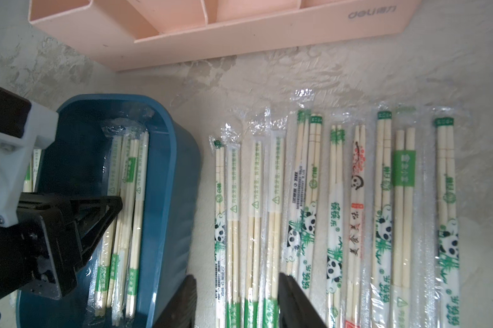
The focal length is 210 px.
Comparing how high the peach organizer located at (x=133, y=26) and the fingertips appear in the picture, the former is higher.
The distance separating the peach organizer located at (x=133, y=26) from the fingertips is 24.3 centimeters.
